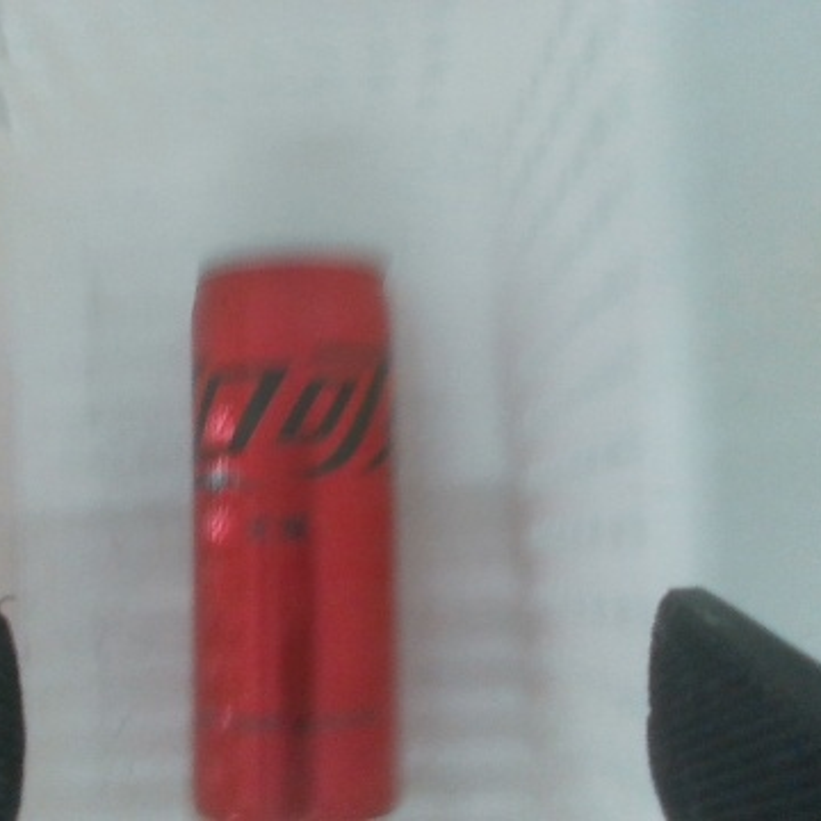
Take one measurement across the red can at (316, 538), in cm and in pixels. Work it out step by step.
True size ~ 4.8 cm
Opposite edges: (194, 538), (393, 538)
Size in pixels = 393 - 194 = 199 px
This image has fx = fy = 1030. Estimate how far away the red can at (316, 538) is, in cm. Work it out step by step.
Depth = focal length * true size / size in pixels = 1030 * 4.8 / 199 = 24.8 cm
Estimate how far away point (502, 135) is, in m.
0.325
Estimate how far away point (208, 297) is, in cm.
24.8
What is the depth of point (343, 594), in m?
0.240
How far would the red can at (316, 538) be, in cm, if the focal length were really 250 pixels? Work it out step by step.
Depth = focal length * true size / size in pixels = 250 * 4.8 / 199 = 6.0 cm
